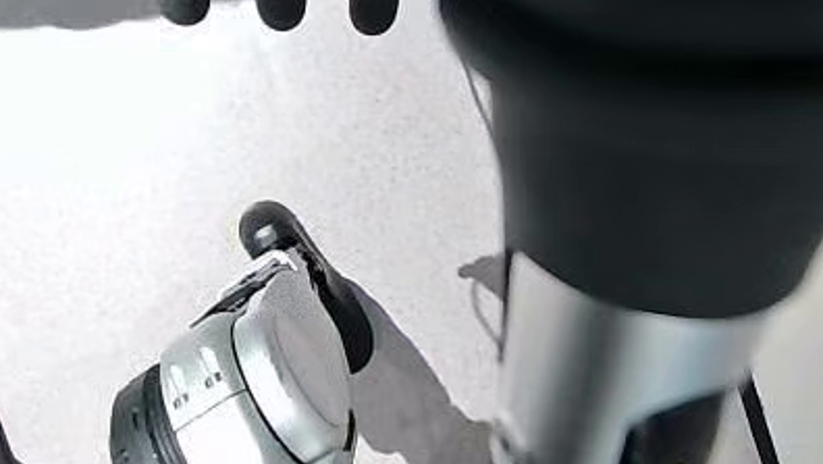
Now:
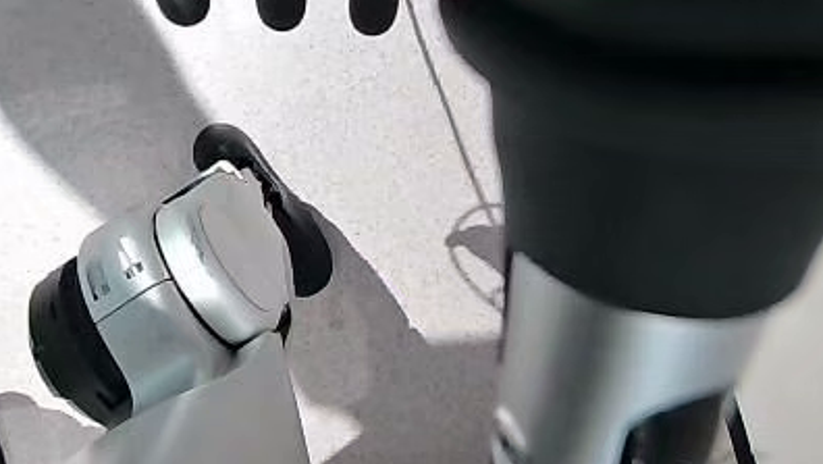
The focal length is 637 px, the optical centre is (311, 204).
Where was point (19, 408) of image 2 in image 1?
out of view
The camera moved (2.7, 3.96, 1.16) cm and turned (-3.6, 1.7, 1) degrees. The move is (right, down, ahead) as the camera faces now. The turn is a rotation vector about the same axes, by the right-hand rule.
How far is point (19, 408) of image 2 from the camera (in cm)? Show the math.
Same point in image 1: out of view, so can't triangulate
Depth ≈ 68.9 cm
